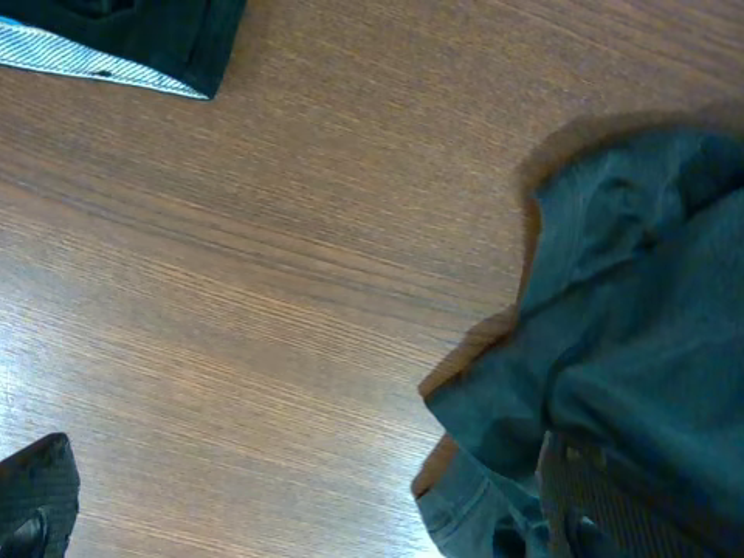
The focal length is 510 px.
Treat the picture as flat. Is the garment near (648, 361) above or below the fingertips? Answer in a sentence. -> In the picture, the garment near (648, 361) is above the fingertips.
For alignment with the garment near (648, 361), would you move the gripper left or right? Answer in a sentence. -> With respect to the fingers, the garment near (648, 361) is located on the right.
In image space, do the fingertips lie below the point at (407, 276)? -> Yes.
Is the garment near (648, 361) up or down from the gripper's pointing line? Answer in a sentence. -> For pointing at the garment near (648, 361), the required vertical shift in the gripper frame is down.
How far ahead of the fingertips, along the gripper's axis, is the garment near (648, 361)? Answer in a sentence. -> The along-axis distance from the fingertips to the garment near (648, 361) works out to 16.0cm.
